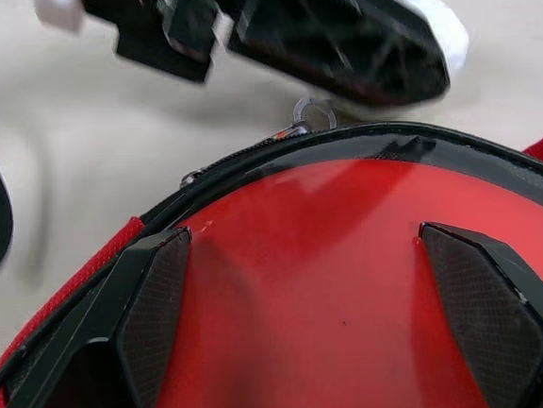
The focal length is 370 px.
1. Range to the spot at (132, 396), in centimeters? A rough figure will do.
Roughly 6 cm from the viewpoint.
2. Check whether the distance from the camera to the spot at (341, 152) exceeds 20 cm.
No.
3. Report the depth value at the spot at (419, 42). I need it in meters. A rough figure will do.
It's about 0.11 m away.
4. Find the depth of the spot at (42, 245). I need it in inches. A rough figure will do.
5 in.
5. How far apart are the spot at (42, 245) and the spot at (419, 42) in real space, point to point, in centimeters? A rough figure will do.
About 14 cm.
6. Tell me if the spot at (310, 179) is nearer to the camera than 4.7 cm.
No.
